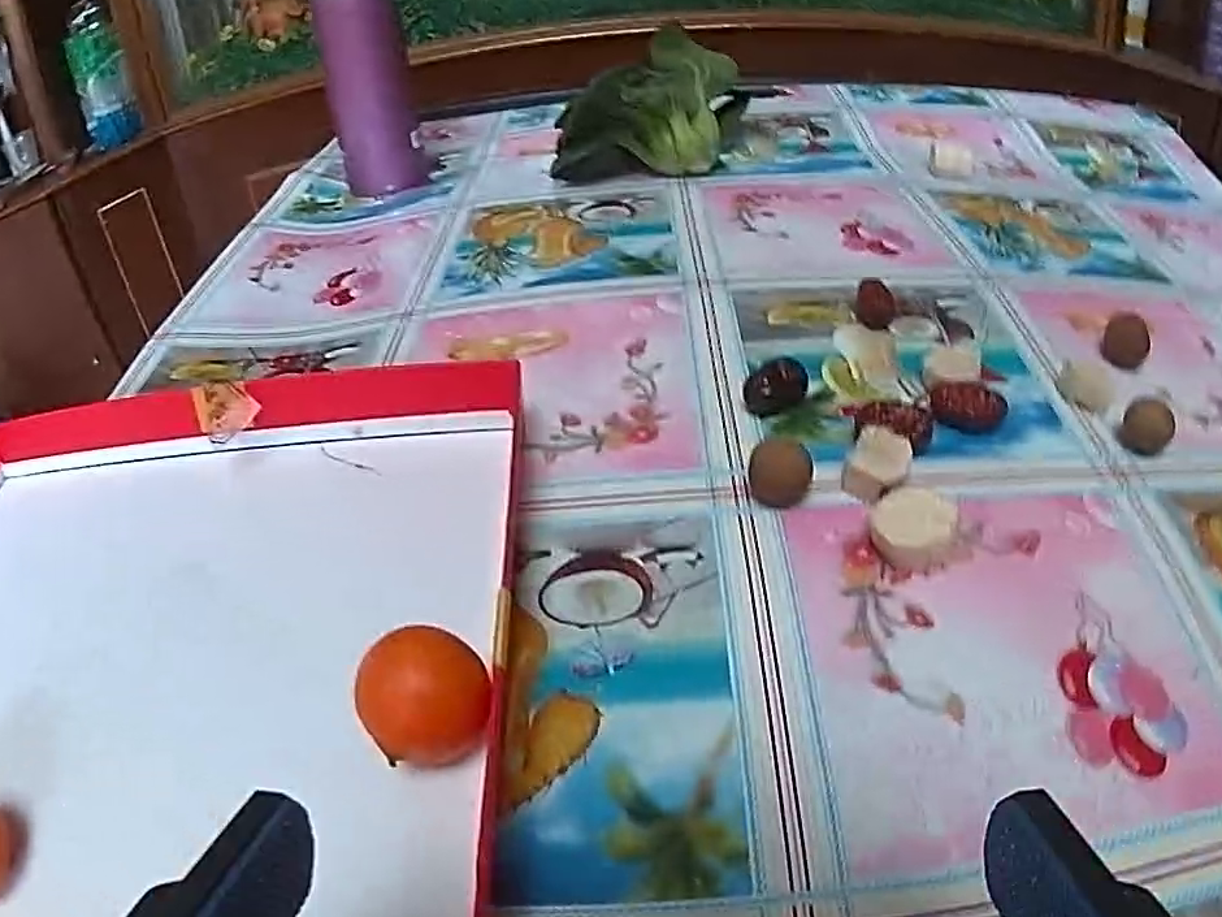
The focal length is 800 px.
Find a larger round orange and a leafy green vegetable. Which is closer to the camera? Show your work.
Larger round orange: at (421, 696), depth ≈ 17.6 cm
Leafy green vegetable: at (655, 107), depth ≈ 42.9 cm
Compare the depths: 17.6 < 42.9
Closer: larger round orange
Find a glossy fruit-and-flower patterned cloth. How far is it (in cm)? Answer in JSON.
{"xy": [980, 653], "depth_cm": 21.0}
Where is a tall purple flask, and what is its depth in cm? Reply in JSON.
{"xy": [365, 55], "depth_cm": 43.7}
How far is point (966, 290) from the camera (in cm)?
35.0
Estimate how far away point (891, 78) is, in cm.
116.8
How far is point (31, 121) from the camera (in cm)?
100.1
